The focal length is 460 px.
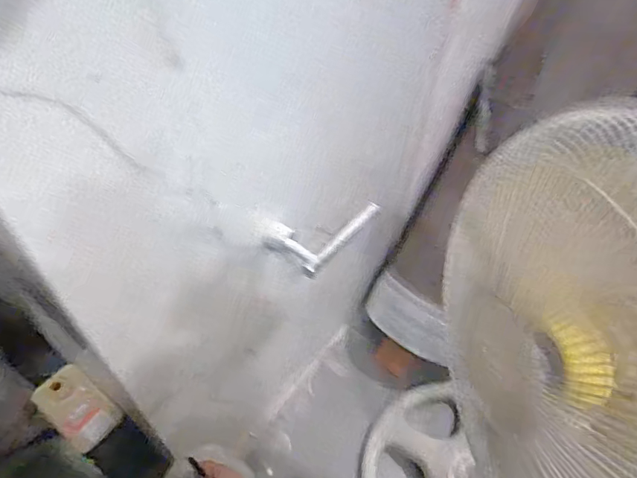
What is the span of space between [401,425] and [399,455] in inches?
2.39

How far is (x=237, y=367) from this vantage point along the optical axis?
753 millimetres

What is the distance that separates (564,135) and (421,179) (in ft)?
2.043

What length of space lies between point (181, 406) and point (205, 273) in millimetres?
239

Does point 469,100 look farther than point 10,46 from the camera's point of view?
Yes

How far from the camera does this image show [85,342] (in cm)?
43.3

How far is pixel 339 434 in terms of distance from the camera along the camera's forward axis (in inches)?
40.44

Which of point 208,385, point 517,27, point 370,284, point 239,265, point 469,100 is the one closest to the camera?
point 239,265

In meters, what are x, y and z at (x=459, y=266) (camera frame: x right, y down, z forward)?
(0.167, 0.033, 0.544)

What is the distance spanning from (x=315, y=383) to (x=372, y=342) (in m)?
0.183

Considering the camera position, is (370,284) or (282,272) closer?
(282,272)

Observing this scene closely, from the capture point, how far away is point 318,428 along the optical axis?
1.026 m

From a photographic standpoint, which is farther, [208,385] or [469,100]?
[469,100]

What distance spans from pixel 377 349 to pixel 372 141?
0.554 m

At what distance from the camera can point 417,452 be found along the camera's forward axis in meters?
0.951

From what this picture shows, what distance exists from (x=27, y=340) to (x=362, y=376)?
0.729 m

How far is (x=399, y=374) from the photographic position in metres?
1.124

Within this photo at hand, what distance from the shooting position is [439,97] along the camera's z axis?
0.871 metres

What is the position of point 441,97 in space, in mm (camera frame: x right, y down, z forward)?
(235, -270, 877)

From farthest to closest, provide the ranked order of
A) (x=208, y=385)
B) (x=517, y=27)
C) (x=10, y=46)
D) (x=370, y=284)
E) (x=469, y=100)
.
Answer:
1. (x=370, y=284)
2. (x=469, y=100)
3. (x=517, y=27)
4. (x=208, y=385)
5. (x=10, y=46)

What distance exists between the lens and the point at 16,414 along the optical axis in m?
0.909

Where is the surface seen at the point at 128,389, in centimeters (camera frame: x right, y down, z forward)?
(-22.8, 18.0, 55.0)

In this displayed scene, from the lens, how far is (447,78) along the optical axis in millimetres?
843
